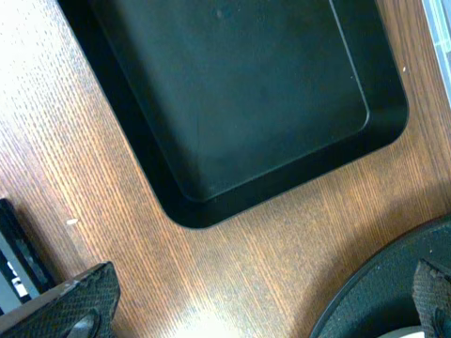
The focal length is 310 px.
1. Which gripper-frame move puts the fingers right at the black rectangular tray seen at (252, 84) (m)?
left 0.013 meters, up 0.027 meters and forward 0.172 meters
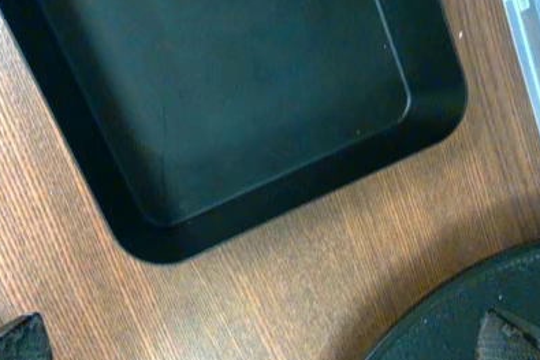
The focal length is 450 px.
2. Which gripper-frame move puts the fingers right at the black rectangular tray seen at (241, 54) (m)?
left 0.015 meters, up 0.027 meters and forward 0.175 meters
